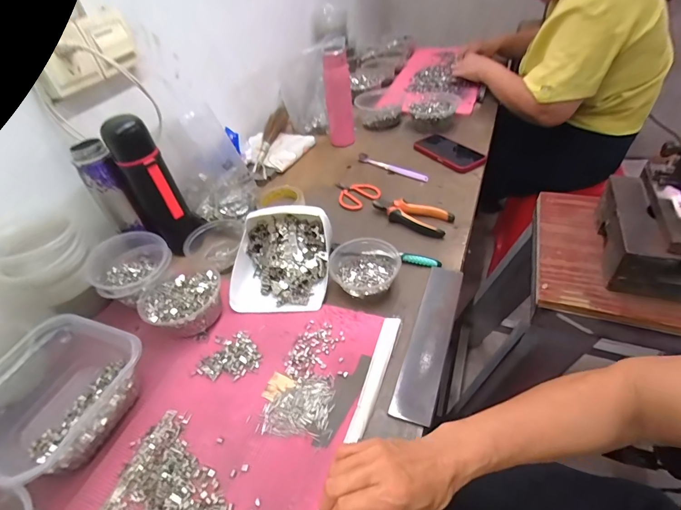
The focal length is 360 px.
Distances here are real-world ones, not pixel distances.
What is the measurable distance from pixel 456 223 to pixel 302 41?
891mm

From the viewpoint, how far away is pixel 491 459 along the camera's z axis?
0.34m

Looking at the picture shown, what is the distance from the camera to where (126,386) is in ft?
1.46

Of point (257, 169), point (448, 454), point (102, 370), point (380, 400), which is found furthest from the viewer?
point (257, 169)

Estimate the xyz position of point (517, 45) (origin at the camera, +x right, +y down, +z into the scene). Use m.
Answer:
(0.578, -0.684, 1.180)

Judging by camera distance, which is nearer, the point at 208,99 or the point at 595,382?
the point at 595,382

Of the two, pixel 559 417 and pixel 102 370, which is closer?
pixel 559 417

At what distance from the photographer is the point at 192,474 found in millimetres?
394

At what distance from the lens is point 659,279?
0.52m

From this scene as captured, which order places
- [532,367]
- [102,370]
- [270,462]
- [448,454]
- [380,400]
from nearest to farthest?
[448,454], [270,462], [380,400], [102,370], [532,367]

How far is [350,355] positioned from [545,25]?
92.5 centimetres

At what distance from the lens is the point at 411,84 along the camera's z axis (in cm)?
114.8

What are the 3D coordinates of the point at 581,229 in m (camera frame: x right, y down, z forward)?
(0.439, -0.047, 0.659)

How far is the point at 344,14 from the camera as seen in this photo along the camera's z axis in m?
1.26

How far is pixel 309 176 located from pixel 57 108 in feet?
1.52

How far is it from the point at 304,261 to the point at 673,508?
1.828 feet

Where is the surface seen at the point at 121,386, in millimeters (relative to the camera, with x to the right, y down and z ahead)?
(-268, 161, 443)

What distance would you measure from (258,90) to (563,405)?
1039 mm

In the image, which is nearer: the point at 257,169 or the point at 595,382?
the point at 595,382

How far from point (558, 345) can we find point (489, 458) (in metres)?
0.35

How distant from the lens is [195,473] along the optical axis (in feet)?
1.29

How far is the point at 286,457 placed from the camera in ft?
1.31

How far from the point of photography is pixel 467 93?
102.2 centimetres
